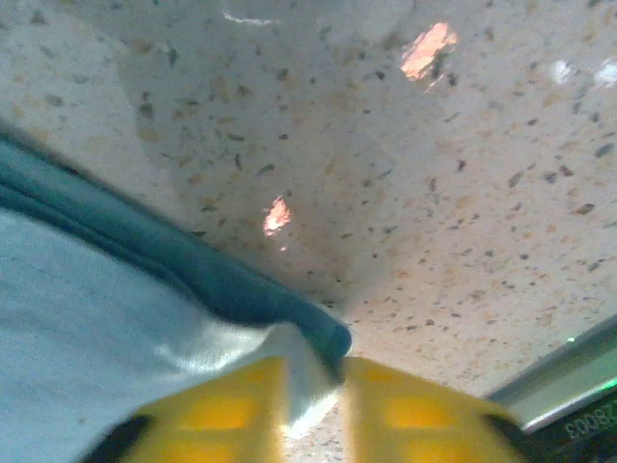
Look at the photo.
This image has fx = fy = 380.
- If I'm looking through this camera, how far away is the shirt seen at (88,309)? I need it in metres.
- 0.088 m
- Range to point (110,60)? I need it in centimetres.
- 6.0 cm
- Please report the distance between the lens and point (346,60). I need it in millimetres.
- 64 mm
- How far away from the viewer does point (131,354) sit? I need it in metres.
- 0.098 m
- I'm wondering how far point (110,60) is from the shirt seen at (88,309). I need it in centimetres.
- 5.7 cm
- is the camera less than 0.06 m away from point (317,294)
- nope
